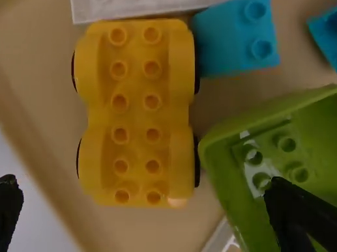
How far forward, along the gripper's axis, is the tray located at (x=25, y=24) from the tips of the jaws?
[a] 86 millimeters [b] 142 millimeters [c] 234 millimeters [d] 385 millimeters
a
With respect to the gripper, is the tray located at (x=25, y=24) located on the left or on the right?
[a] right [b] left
b
